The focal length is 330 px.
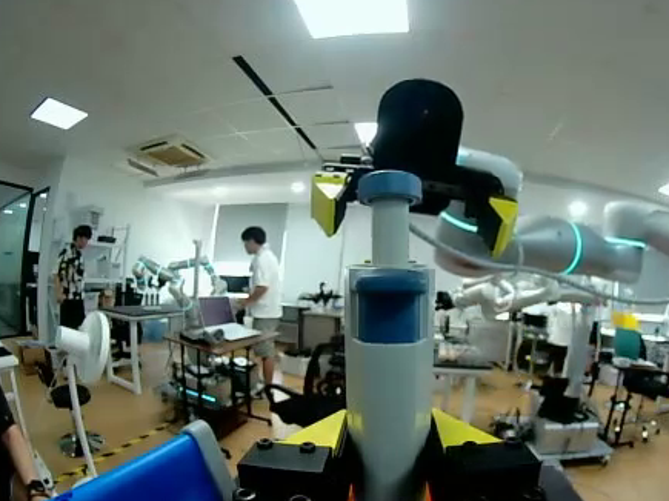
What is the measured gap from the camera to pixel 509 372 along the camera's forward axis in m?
3.98

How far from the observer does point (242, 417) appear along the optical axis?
7.684 ft

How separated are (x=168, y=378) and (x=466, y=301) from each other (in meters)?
2.96

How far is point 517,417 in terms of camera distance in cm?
195.9

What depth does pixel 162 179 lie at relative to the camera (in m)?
4.62

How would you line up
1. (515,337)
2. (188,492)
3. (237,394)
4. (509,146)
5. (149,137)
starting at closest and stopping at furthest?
(188,492)
(237,394)
(509,146)
(149,137)
(515,337)

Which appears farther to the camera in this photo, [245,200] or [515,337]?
[245,200]

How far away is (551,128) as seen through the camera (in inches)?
89.50

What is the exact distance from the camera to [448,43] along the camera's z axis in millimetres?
1640

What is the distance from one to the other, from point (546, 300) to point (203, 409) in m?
2.37

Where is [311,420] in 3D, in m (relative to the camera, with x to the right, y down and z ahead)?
(-0.152, 0.921, 1.620)

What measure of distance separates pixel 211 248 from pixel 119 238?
2064mm

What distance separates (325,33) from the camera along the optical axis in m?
1.64

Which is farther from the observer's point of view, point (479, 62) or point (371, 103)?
point (371, 103)

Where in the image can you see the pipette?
(389, 414)

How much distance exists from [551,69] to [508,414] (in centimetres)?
287.1

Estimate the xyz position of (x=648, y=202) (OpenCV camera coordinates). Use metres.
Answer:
(4.185, -0.864, 2.888)

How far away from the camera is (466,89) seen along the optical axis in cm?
209.9
